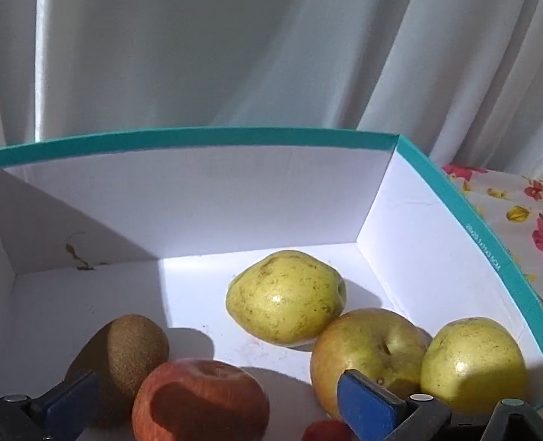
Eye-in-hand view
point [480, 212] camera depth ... 42.7 cm
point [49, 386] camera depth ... 21.1 cm
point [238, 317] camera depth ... 25.0 cm
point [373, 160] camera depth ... 29.8 cm
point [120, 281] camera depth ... 27.9 cm
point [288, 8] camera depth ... 35.6 cm
